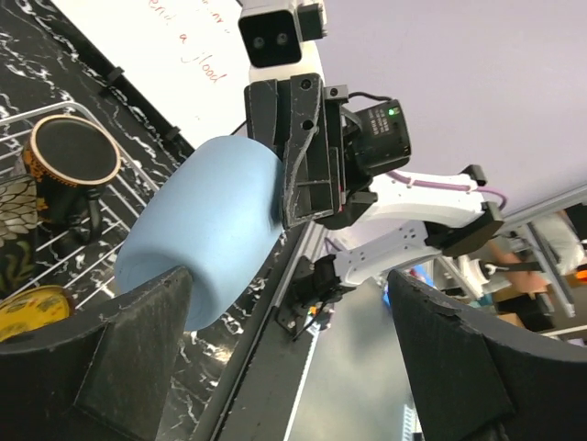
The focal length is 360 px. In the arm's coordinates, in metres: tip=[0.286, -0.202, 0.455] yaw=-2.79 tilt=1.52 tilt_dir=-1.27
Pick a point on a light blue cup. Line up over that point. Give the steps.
Light blue cup: pixel (211, 222)
Where the gripper would land: (245, 294)
Gap right in the image ≈ -0.027 m
Gap up in the image ≈ 0.024 m
Image right, in the arm's axes = (cos(yaw), sin(yaw)) = (cos(-2.79), sin(-2.79)) = (-0.939, -0.344)
Image up, in the arm's axes = (-sin(yaw), cos(yaw)) = (0.344, -0.939)
Move = gap right * image right + gap up * image up = -0.027 * (-0.939, -0.344) + 0.024 * (0.344, -0.939) = (0.034, -0.013) m
New position = tip + move = (0.286, -0.202) + (0.034, -0.013) = (0.320, -0.215) m
Distance to move = sqrt(0.034^2 + (-0.013)^2) = 0.036 m
Lined up to begin with (within 0.02 m)? 0.036 >= 0.02, so no
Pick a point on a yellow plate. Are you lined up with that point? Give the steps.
Yellow plate: pixel (35, 308)
Where the gripper would land: (245, 294)
Gap right in the image ≈ -0.052 m
Gap up in the image ≈ 0.076 m (as if seen from straight overhead; perspective puts the point's pixel below the landing spot)
Image right, in the arm's axes = (cos(yaw), sin(yaw)) = (cos(-2.79), sin(-2.79)) = (-0.939, -0.344)
Image up, in the arm's axes = (-sin(yaw), cos(yaw)) = (0.344, -0.939)
Move = gap right * image right + gap up * image up = -0.052 * (-0.939, -0.344) + 0.076 * (0.344, -0.939) = (0.075, -0.053) m
New position = tip + move = (0.286, -0.202) + (0.075, -0.053) = (0.361, -0.255) m
Distance to move = sqrt(0.075^2 + (-0.053)^2) = 0.092 m
Lined up (within 0.02 m)? 0.092 >= 0.02, so no
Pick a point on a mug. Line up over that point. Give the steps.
Mug: pixel (71, 158)
Where the gripper would land: (245, 294)
Gap right in the image ≈ -0.087 m
Gap up in the image ≈ 0.246 m
Image right, in the arm's axes = (cos(yaw), sin(yaw)) = (cos(-2.79), sin(-2.79)) = (-0.939, -0.344)
Image up, in the arm's axes = (-sin(yaw), cos(yaw)) = (0.344, -0.939)
Move = gap right * image right + gap up * image up = -0.087 * (-0.939, -0.344) + 0.246 * (0.344, -0.939) = (0.166, -0.201) m
New position = tip + move = (0.286, -0.202) + (0.166, -0.201) = (0.452, -0.403) m
Distance to move = sqrt(0.166^2 + (-0.201)^2) = 0.261 m
Lined up to begin with (within 0.02 m)? 0.261 >= 0.02, so no
